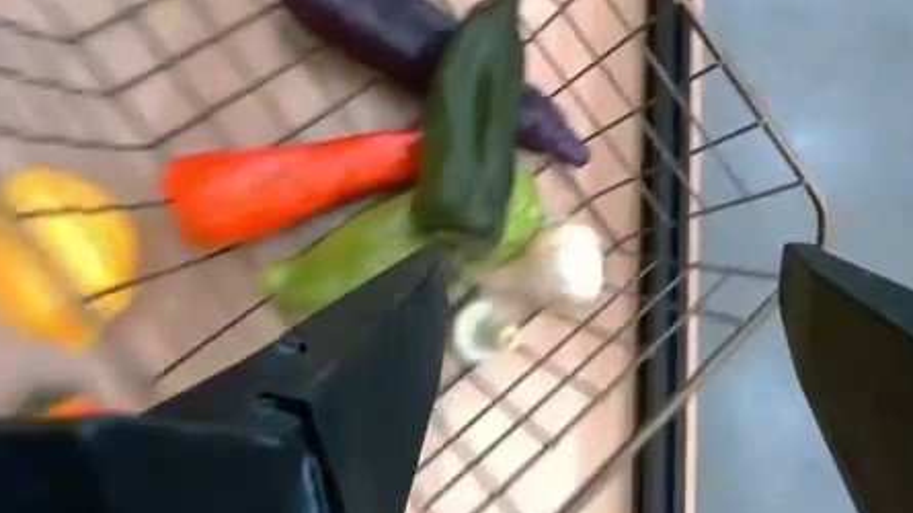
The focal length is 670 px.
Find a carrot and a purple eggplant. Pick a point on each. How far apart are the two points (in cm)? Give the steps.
Carrot: at (288, 181), depth: about 28.0 cm
Purple eggplant: at (399, 35), depth: about 30.3 cm
Offset across the image: about 7.8 cm
Depth offset = 30.3 - 28.0 = 2.3 cm
Straight-line distance = sqrt(offset across the image^2 + depth offset^2) = sqrt(7.8^2 + 2.3^2) = 8.1 cm
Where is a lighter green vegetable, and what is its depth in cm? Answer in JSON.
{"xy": [347, 253], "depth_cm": 27.8}
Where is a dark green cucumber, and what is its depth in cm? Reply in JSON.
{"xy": [472, 109], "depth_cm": 27.9}
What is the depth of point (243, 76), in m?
0.315
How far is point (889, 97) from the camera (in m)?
1.504
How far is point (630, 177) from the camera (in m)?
0.373
